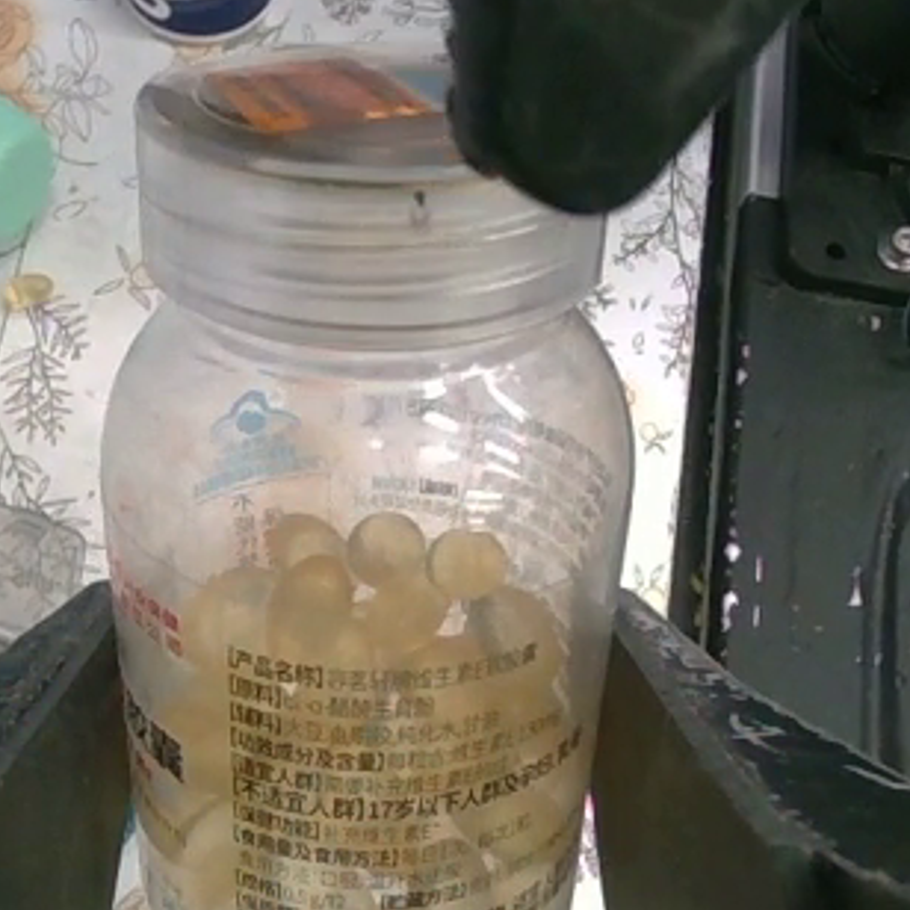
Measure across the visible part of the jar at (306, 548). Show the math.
True span ≈ 4.6 cm
Edges: (107, 532), (620, 575)
Apparent span = sqrt((620 - 107)^2 + (575 - 532)^2) = 515 px
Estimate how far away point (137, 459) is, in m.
0.11
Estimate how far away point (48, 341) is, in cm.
37.5
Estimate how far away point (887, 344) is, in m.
0.39
